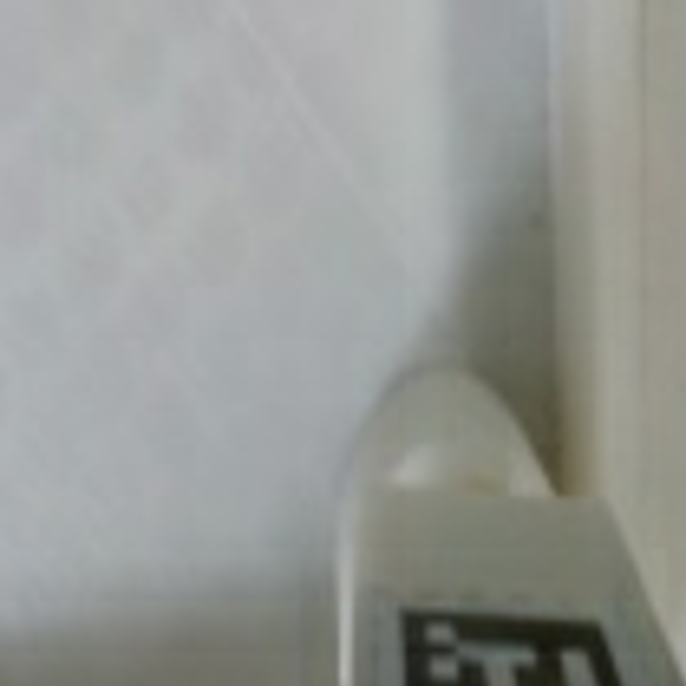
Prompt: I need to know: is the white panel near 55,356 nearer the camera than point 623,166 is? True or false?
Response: False

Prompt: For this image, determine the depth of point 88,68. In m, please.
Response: 0.149 metres

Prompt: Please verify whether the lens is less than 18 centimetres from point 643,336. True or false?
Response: True

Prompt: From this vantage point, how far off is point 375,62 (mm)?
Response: 150 millimetres

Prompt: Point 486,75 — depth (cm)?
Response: 15.1 centimetres

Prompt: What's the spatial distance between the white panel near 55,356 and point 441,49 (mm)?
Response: 60 millimetres

